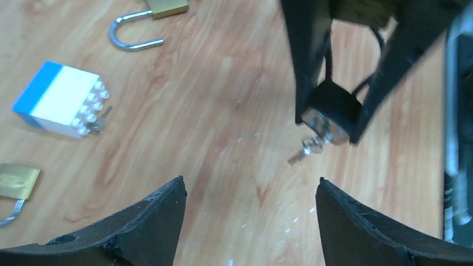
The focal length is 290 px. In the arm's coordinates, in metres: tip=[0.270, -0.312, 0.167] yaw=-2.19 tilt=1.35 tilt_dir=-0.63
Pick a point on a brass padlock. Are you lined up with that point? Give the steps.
Brass padlock: pixel (13, 183)
Where the gripper would land if lowered straight down: (244, 237)
Gap right in the image ≈ -0.219 m
Gap up in the image ≈ 0.040 m
Image right, in the arm's axes = (cos(yaw), sin(yaw)) = (cos(-2.19), sin(-2.19)) = (-0.580, -0.814)
Image up, in the arm's axes = (-sin(yaw), cos(yaw)) = (0.814, -0.580)
Move = gap right × image right + gap up × image up = -0.219 × (-0.580, -0.814) + 0.040 × (0.814, -0.580) = (0.160, 0.155) m
New position = tip + move = (0.270, -0.312) + (0.160, 0.155) = (0.430, -0.157) m
Length of the move = √(0.160² + 0.155²) = 0.223 m
Lined up (within 0.02 m)? 0.223 ≥ 0.02, so no
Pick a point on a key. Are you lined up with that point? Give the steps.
Key: pixel (96, 126)
Where the gripper would land if lowered straight down: (244, 237)
Gap right in the image ≈ -0.165 m
Gap up in the image ≈ 0.111 m
Image right, in the arm's axes = (cos(yaw), sin(yaw)) = (cos(-2.19), sin(-2.19)) = (-0.580, -0.814)
Image up, in the arm's axes = (-sin(yaw), cos(yaw)) = (0.814, -0.580)
Move = gap right × image right + gap up × image up = -0.165 × (-0.580, -0.814) + 0.111 × (0.814, -0.580) = (0.186, 0.070) m
New position = tip + move = (0.270, -0.312) + (0.186, 0.070) = (0.456, -0.242) m
Length of the move = √(0.186² + 0.070²) = 0.199 m
Lined up (within 0.02 m)? 0.199 ≥ 0.02, so no
